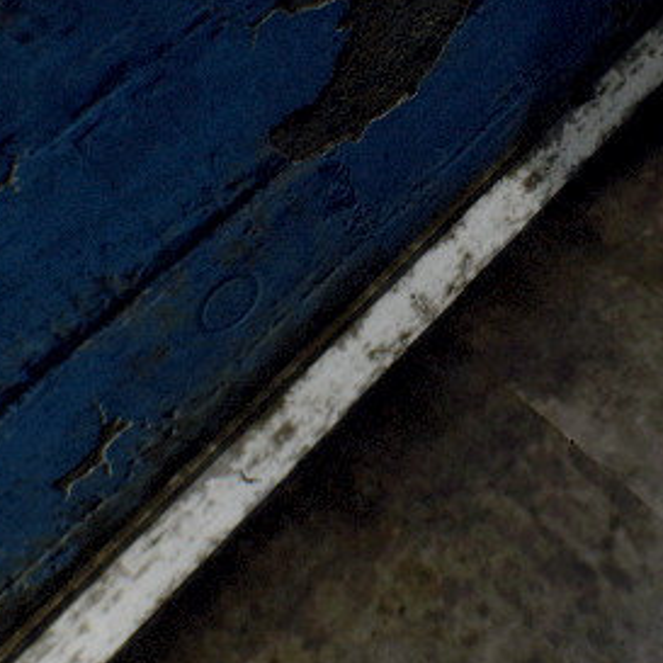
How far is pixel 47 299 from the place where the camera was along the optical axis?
105cm

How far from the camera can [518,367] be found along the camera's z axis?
160cm

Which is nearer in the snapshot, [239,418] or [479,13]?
[479,13]

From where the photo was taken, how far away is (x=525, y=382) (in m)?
1.58

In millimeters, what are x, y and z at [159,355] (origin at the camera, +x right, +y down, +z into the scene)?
(-260, 23, 1274)

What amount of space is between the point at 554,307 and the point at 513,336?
0.36 feet

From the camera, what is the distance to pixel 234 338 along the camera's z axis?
1380 millimetres

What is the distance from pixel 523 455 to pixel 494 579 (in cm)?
22

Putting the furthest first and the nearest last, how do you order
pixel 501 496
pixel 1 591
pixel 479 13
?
1. pixel 501 496
2. pixel 1 591
3. pixel 479 13

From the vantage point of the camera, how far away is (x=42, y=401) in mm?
1168

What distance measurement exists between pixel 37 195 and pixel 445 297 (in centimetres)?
93

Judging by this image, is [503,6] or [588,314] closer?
[503,6]

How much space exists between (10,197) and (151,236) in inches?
8.6

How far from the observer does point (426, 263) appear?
1.62 m

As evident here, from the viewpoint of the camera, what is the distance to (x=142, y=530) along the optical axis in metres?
1.53

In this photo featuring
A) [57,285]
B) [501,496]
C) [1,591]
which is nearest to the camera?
[57,285]

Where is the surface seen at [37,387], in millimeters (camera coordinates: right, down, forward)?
(-391, 60, 1142)

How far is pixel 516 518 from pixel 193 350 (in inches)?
26.1

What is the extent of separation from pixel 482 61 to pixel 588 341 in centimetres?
61

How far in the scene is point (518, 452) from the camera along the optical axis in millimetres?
1537

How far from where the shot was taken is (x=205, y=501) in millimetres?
1570

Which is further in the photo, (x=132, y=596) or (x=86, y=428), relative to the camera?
(x=132, y=596)

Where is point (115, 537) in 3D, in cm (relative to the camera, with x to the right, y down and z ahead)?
(-37, 34, 152)
